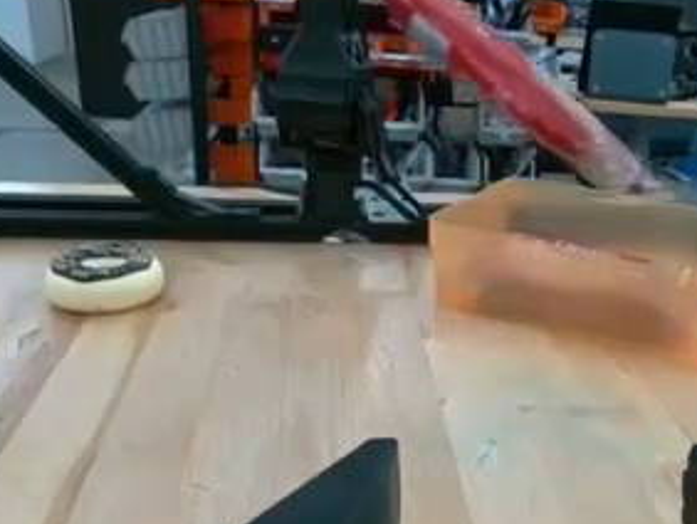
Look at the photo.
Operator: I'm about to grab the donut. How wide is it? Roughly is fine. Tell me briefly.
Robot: Roughly 8 centimetres.
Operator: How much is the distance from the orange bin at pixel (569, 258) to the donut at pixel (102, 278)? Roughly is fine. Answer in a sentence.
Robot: I get 34 centimetres.
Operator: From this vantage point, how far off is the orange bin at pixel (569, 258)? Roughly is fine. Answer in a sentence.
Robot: Its depth is about 57 centimetres.
